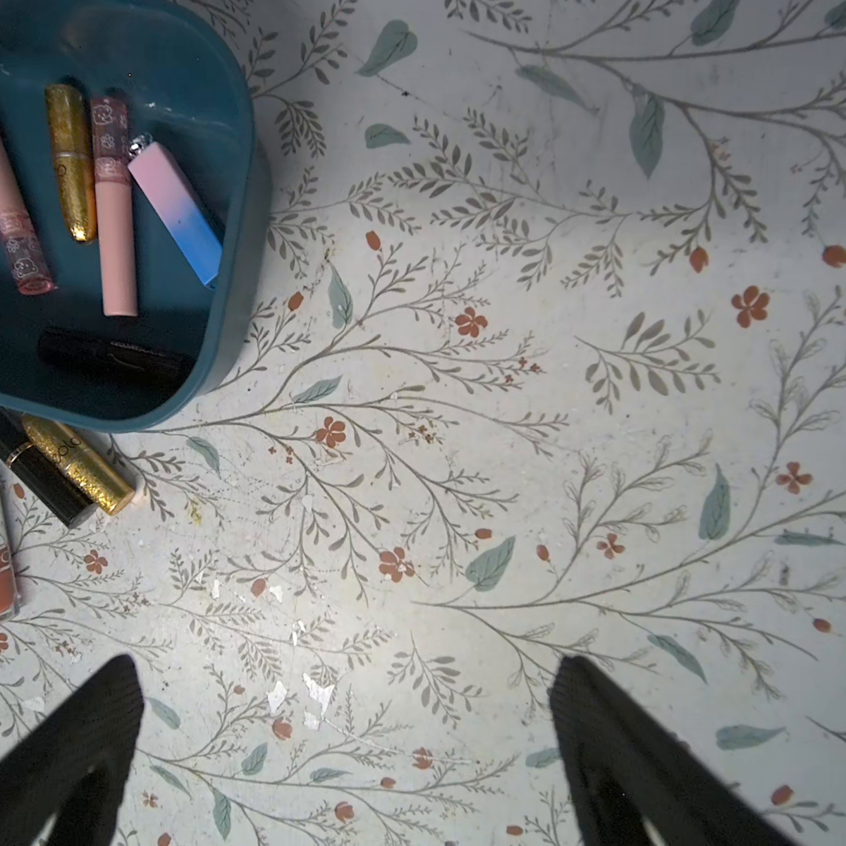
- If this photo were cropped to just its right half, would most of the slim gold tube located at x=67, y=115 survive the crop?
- No.
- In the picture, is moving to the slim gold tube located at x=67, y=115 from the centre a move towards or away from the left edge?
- Towards.
